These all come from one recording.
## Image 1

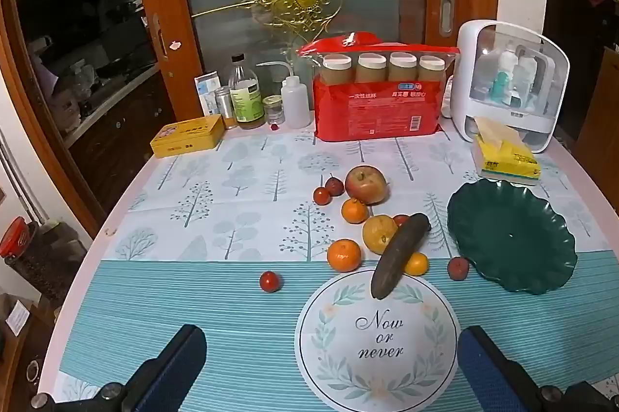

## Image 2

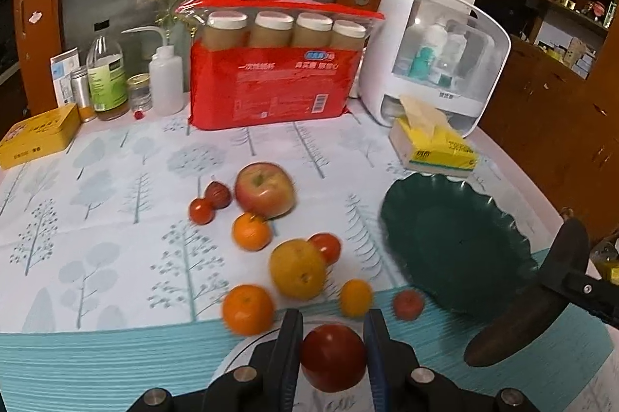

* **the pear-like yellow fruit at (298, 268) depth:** 25.7cm.
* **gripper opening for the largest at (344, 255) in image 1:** 4.8cm.
